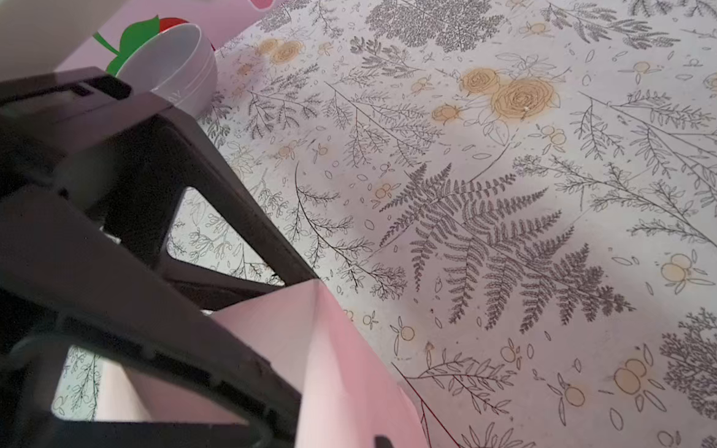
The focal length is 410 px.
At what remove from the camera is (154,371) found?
0.08m

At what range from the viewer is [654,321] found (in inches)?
8.22

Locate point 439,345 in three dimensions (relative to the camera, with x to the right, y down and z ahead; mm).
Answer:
(45, 65, 237)

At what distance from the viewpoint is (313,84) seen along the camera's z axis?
0.42 meters

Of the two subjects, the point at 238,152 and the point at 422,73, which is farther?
the point at 238,152

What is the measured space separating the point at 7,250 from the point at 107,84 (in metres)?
0.09

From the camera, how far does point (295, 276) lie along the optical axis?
0.14 metres

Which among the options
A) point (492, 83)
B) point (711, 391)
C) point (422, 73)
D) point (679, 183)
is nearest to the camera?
point (711, 391)

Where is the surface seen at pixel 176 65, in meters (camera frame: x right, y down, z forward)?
(-0.209, -0.170, 0.465)

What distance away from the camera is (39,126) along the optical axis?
0.281 ft

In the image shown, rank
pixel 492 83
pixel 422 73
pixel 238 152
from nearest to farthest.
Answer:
pixel 492 83 < pixel 422 73 < pixel 238 152

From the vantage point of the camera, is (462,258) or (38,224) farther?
(462,258)

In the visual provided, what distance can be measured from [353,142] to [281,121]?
9.4cm

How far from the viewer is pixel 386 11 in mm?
450

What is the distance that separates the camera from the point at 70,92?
107 mm

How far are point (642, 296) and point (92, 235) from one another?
0.797 feet

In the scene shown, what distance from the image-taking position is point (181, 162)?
128mm

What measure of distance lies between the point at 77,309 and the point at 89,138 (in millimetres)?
45

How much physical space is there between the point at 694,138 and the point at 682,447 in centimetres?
16.7

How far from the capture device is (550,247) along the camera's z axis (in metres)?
0.25

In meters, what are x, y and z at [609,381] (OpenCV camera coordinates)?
(0.119, 0.070, 0.201)

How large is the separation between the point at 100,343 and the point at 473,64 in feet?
1.15

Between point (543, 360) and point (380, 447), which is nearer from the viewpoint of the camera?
point (380, 447)
